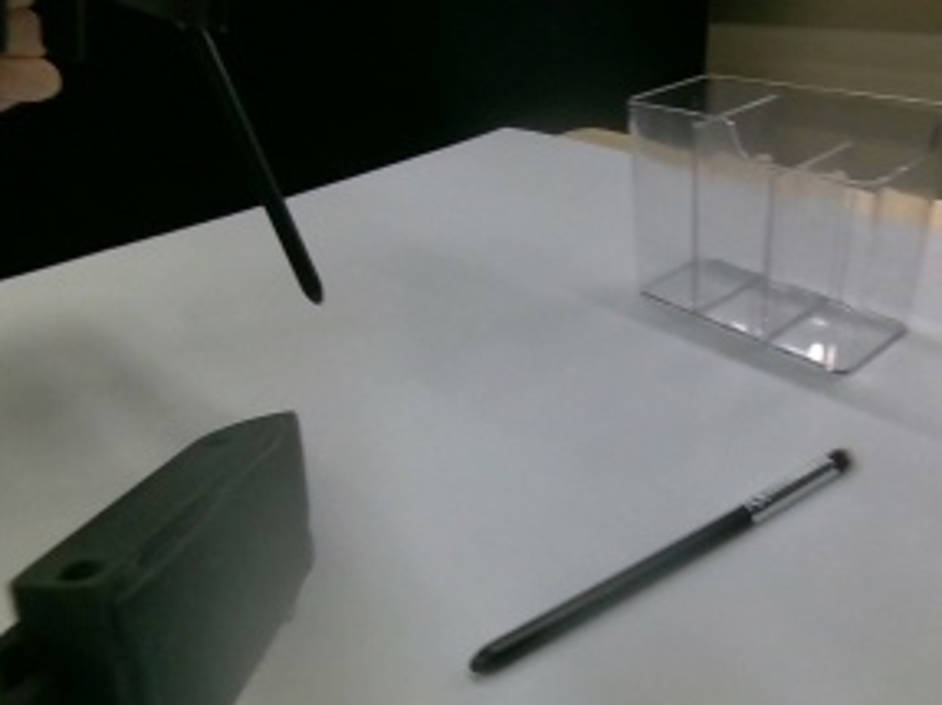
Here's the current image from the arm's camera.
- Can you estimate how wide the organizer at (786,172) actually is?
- about 130 mm
